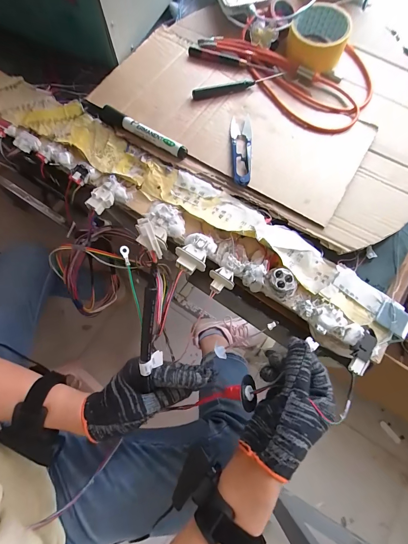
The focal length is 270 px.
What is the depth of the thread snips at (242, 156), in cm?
37.6
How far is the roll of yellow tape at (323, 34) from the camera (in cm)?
43.2
